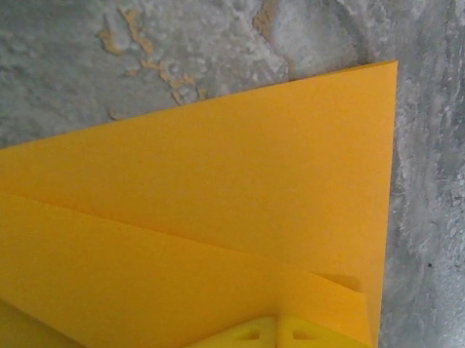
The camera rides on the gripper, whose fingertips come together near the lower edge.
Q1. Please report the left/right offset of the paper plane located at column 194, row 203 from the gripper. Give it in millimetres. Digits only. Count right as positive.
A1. -14

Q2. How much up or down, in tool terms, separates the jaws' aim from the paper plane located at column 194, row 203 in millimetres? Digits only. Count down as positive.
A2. -41

